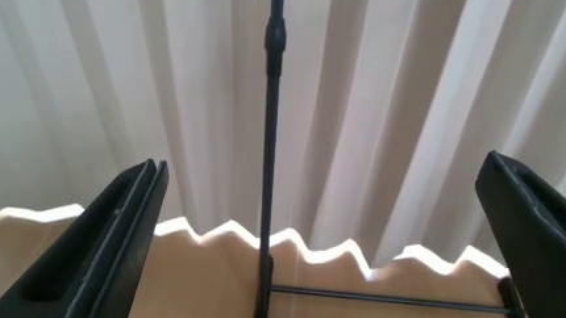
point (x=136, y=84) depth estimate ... 3.6 feet
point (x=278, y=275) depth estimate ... 4.4 feet
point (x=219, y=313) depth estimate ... 4.0 feet
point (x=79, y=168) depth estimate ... 4.3 feet
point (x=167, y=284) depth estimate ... 4.2 feet
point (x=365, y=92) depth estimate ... 3.3 feet
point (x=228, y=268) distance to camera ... 4.4 feet
